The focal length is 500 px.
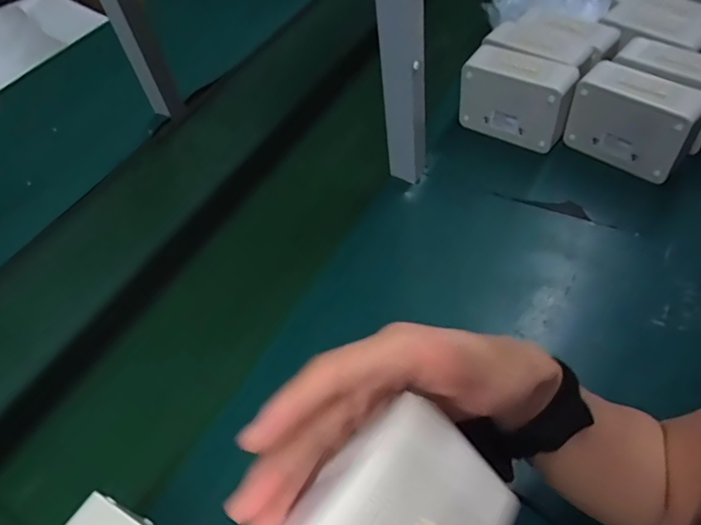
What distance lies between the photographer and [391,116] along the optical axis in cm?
60.8

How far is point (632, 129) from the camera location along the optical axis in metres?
0.650

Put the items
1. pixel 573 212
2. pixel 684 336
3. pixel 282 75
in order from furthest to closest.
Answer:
pixel 282 75 > pixel 573 212 > pixel 684 336

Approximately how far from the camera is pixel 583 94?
61.9 centimetres

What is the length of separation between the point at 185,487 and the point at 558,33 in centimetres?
72.7

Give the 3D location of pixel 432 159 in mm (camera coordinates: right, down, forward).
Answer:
(114, -142, 690)

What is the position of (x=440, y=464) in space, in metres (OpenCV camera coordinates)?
(0.033, 0.074, 0.182)

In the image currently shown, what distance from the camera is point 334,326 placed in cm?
65.0

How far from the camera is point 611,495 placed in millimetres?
352

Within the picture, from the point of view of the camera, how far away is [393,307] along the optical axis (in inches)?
23.85

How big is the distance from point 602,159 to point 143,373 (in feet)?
2.220

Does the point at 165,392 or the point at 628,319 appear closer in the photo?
the point at 628,319

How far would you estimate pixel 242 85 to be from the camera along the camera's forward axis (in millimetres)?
801

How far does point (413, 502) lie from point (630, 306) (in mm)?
448

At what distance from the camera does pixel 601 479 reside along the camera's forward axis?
353 mm

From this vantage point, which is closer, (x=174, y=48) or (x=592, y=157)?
(x=592, y=157)

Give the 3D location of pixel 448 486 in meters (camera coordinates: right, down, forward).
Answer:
(0.035, 0.079, 0.177)

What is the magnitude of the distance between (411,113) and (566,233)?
229mm

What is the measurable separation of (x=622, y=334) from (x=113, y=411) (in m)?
0.629

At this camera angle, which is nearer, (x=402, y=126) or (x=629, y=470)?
(x=629, y=470)

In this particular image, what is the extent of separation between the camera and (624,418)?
356 millimetres

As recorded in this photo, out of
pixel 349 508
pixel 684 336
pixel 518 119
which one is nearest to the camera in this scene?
pixel 349 508

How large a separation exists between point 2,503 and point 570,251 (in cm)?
74.1
